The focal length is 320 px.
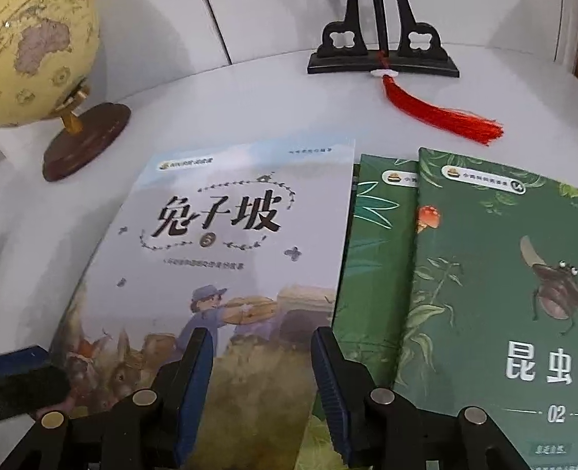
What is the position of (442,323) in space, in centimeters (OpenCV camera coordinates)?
(6.6, 3.6, 12.0)

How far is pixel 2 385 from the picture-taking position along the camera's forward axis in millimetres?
75

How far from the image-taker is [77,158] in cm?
28.7

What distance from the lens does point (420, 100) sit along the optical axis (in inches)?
9.06

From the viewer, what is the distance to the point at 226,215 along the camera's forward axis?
0.18 metres

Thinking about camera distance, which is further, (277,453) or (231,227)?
(231,227)

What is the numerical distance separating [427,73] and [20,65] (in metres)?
0.38

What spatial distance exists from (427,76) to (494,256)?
0.714ft

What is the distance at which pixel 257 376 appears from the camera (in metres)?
0.12

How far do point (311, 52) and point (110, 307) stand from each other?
13.63 inches

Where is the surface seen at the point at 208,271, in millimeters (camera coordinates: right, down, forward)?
(-42, 19, 162)

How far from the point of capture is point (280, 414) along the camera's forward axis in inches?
4.32

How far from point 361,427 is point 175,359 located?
0.10 meters

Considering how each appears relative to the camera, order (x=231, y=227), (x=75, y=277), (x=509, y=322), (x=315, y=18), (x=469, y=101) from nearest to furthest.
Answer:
1. (x=509, y=322)
2. (x=231, y=227)
3. (x=75, y=277)
4. (x=469, y=101)
5. (x=315, y=18)

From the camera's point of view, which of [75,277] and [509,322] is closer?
[509,322]

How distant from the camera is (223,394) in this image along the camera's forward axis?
119 millimetres

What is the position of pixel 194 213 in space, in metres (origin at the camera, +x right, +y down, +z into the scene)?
(-0.059, -0.014, 0.192)

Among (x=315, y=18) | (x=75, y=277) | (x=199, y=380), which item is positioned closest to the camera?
(x=199, y=380)

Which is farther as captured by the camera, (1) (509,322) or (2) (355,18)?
(2) (355,18)

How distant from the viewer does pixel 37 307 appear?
0.19m

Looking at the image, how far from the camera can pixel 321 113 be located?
0.821 feet

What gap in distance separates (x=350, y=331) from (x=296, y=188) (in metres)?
0.09

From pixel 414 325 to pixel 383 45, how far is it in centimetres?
27.2
